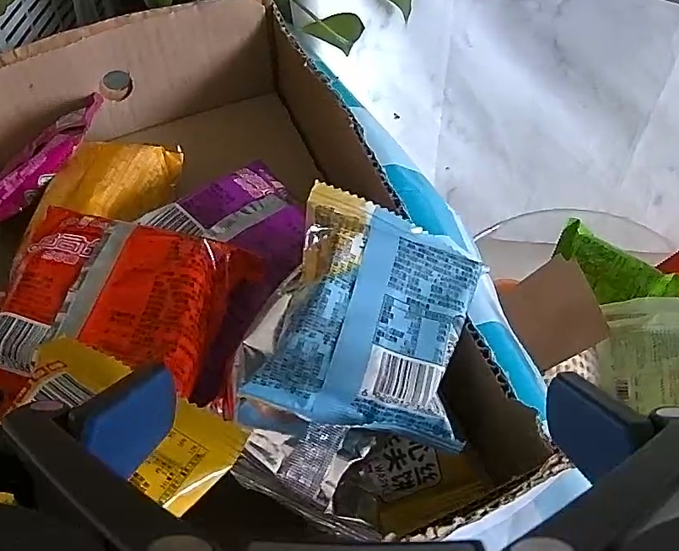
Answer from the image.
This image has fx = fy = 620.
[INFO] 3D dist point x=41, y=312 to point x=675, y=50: 46.2 cm.
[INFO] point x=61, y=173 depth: 27.3 cm.
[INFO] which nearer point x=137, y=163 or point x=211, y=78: Point x=137, y=163.
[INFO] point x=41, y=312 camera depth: 18.8 cm.
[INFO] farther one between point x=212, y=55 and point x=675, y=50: Point x=675, y=50.
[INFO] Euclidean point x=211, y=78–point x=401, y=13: 16.6 cm.
